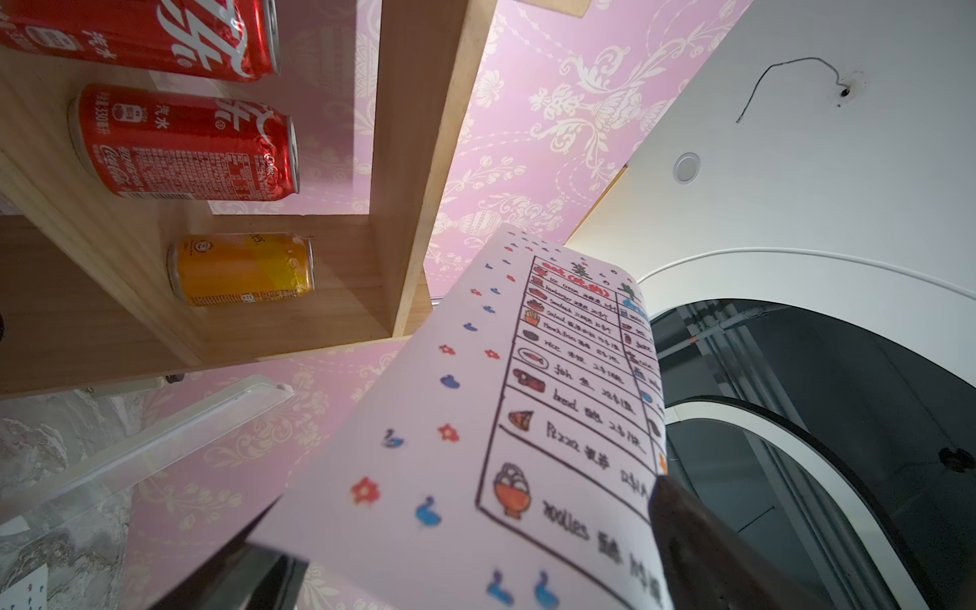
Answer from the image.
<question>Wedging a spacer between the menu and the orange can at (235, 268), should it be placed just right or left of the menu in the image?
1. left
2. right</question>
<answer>1</answer>
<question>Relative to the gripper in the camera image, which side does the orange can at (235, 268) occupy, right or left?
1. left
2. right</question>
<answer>1</answer>
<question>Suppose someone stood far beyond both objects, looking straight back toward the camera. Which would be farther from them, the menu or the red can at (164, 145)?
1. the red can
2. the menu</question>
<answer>2</answer>
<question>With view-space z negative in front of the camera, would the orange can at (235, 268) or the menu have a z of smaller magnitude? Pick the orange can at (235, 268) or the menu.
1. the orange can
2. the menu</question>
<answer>2</answer>
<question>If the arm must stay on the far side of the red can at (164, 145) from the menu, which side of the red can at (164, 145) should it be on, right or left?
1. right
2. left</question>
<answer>2</answer>
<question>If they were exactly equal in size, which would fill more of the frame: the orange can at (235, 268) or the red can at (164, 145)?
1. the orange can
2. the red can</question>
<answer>2</answer>
